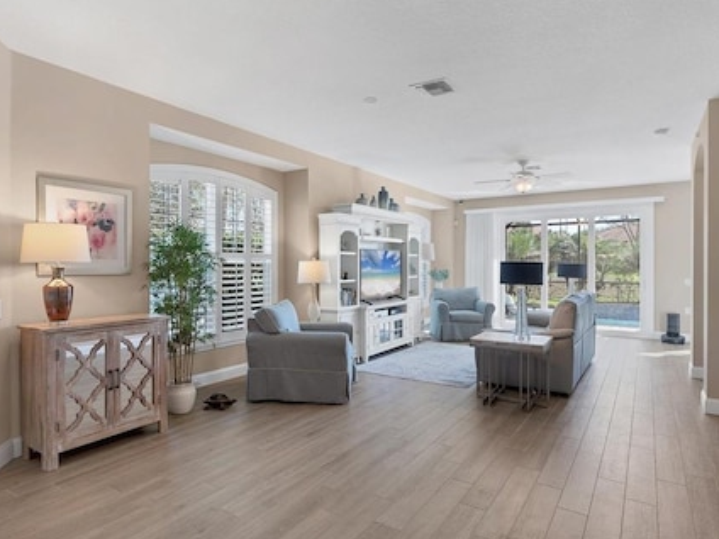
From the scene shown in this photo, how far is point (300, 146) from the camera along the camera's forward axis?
18.8ft

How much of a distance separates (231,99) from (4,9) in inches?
67.6

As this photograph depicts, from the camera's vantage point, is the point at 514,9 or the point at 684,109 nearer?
the point at 514,9

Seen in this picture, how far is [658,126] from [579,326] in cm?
220

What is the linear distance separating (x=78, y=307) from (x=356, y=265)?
3580 millimetres

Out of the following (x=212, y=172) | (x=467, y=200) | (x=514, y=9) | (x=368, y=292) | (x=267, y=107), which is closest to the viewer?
(x=514, y=9)

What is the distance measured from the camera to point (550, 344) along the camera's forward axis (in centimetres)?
475

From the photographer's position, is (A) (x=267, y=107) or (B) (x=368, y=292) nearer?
(A) (x=267, y=107)

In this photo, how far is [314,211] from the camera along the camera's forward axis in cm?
610

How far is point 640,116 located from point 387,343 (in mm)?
4196

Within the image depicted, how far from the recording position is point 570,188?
8.80 meters

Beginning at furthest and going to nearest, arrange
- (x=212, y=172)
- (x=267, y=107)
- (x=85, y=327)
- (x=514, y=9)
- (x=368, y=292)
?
(x=368, y=292) > (x=212, y=172) > (x=267, y=107) > (x=85, y=327) > (x=514, y=9)

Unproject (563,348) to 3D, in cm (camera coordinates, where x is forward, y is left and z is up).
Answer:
(480, -203, -78)

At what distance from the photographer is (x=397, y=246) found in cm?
787

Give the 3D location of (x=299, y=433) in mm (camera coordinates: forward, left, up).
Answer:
(3756, 482, -1294)

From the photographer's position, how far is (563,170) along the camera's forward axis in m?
7.10

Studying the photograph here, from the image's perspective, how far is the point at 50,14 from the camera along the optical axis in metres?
2.74

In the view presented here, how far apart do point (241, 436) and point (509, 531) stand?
82.2 inches

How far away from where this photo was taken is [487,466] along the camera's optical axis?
3.15 m

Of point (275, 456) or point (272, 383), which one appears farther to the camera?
point (272, 383)

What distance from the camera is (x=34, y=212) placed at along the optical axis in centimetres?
335

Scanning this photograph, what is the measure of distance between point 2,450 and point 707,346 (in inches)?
221

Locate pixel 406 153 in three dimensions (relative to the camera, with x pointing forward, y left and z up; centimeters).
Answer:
(607, -59, 148)
